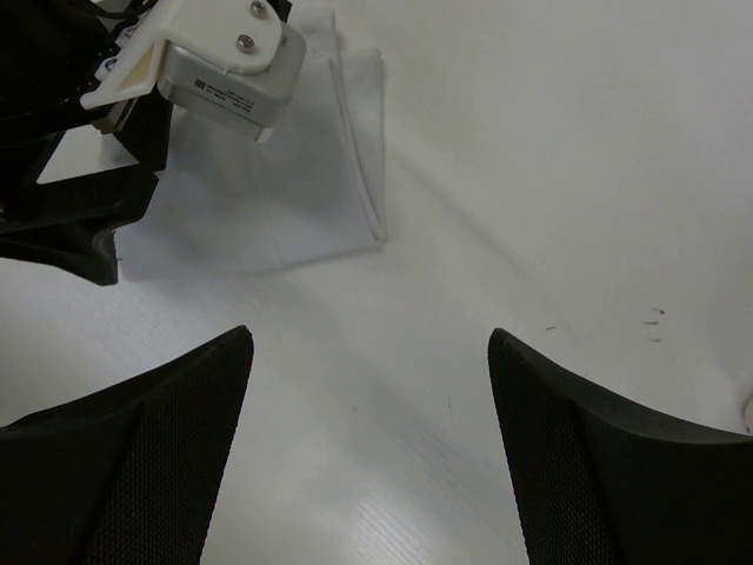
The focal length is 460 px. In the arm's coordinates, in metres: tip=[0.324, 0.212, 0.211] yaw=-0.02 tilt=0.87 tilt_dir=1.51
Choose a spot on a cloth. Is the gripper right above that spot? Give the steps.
Cloth: pixel (241, 205)
Going straight down, the gripper lands at: (369, 304)
Error right in the picture ≈ -0.093 m
Error up in the picture ≈ 0.073 m
Picture right, in the arm's axes = (cos(yaw), sin(yaw)) = (cos(-0.02), sin(-0.02)) = (1.000, -0.020)
Picture up, in the arm's axes = (-sin(yaw), cos(yaw)) = (0.020, 1.000)
Move = error right × picture right + error up × picture up = -0.093 × (1.000, -0.020) + 0.073 × (0.020, 1.000) = (-0.092, 0.075) m
Goal = tip + move = (0.324, 0.212) + (-0.092, 0.075) = (0.232, 0.287) m
Distance to move = √((-0.092)² + 0.075²) = 0.119 m
Lined up (within 0.02 m)? 0.119 ≥ 0.02, so no
